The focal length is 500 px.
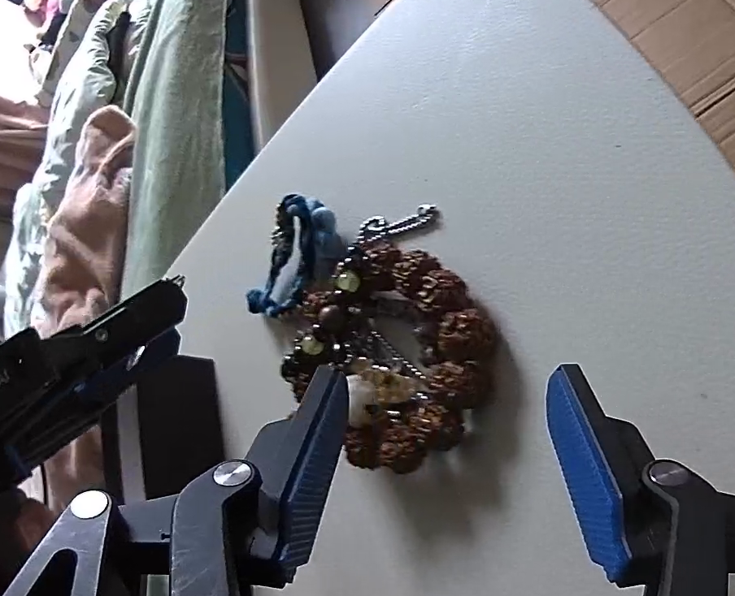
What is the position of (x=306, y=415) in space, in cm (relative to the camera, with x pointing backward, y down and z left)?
(-10.2, 2.4, 1.3)

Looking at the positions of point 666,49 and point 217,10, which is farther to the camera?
point 217,10

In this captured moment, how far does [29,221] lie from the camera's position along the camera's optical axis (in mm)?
1144

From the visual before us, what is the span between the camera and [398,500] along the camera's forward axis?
0.195 meters

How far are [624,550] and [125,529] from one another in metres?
0.081

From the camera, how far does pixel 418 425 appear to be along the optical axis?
0.169 meters

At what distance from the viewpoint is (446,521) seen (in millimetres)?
176

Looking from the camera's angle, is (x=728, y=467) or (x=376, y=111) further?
(x=376, y=111)

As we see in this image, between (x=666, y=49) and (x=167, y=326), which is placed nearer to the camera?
(x=167, y=326)

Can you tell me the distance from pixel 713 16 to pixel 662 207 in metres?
0.599

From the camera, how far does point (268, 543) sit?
0.237 feet

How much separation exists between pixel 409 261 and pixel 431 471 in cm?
8.2

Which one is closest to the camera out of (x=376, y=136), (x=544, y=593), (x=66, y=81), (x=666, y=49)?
(x=544, y=593)

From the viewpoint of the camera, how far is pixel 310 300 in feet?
0.705

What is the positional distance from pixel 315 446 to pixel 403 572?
128 mm

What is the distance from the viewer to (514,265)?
0.170 meters

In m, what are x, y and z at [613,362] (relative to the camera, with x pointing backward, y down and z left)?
(-0.137, 0.021, -0.073)

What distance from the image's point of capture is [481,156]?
7.40 inches

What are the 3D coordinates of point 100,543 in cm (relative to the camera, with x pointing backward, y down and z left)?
(-6.4, 3.9, 4.3)

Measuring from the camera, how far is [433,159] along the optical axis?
208 millimetres

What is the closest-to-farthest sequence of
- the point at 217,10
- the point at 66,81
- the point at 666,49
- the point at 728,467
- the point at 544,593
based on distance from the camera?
the point at 728,467 → the point at 544,593 → the point at 666,49 → the point at 217,10 → the point at 66,81

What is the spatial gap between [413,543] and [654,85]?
0.632ft

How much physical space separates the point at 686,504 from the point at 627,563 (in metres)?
0.014
